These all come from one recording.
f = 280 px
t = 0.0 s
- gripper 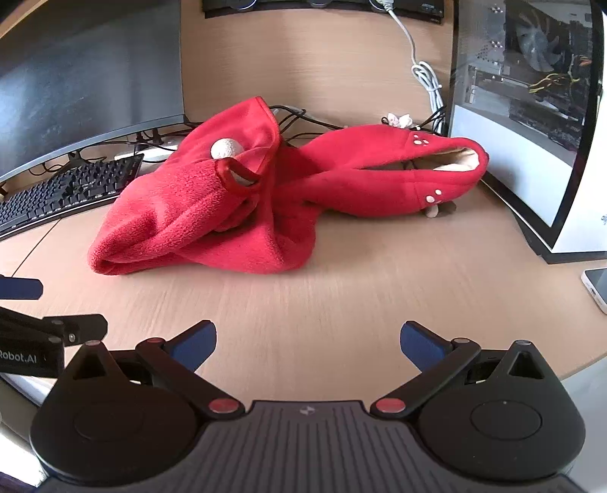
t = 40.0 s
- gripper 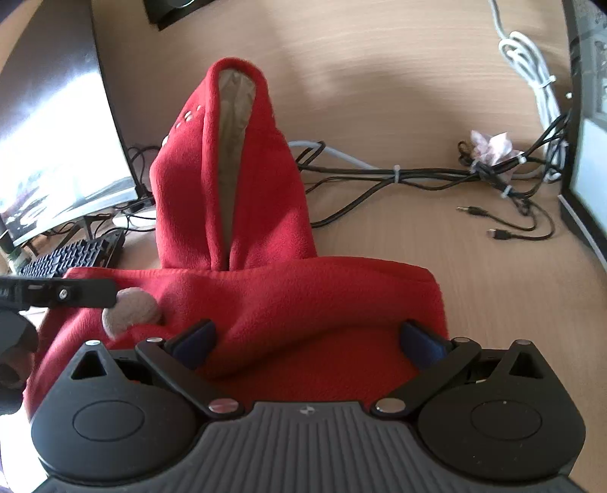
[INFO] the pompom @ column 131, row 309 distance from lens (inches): 5.8
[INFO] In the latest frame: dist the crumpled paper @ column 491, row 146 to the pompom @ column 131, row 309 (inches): 14.7
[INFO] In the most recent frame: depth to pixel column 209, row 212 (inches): 8.1
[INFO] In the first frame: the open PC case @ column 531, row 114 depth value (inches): 9.3
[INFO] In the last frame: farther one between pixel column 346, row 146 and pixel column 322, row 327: pixel column 346, row 146
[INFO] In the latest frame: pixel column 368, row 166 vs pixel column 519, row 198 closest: pixel column 519, row 198
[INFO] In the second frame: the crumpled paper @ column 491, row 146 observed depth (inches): 10.1
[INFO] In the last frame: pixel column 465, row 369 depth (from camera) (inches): 2.7
